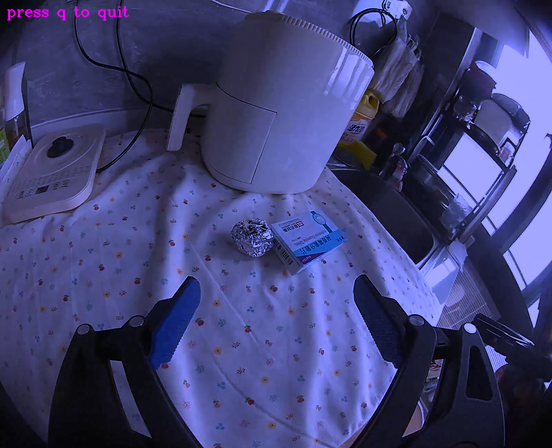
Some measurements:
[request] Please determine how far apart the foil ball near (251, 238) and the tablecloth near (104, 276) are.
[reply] The distance is about 170mm.
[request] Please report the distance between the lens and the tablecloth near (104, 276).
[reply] Maybe 158mm.
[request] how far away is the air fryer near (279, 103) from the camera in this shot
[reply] Around 222mm.
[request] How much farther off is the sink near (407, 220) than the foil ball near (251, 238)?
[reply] The sink near (407, 220) is farther by 351mm.
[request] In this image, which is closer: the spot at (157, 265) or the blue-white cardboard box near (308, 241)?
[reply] Should be the spot at (157, 265).
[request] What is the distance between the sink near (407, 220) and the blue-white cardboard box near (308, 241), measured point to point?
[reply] Around 500mm.
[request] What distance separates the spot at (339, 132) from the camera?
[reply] It's 297mm away.
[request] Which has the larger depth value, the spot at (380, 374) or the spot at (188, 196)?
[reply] The spot at (188, 196) is the farther one.
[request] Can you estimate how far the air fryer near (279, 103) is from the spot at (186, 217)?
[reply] I get 179mm.
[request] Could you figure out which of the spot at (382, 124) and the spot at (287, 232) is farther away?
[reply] The spot at (382, 124) lies farther out.
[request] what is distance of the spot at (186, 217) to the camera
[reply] Its depth is about 248mm.
